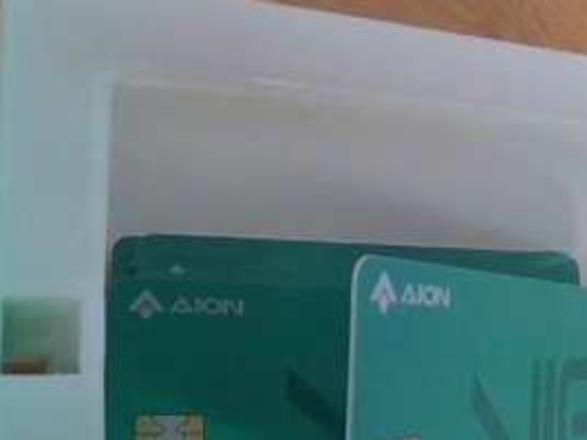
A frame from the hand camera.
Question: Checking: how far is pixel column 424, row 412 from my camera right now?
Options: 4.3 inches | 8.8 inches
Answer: 4.3 inches

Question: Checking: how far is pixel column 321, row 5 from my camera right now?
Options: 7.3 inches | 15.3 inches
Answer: 7.3 inches

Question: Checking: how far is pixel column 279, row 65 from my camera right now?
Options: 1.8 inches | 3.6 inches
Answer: 3.6 inches

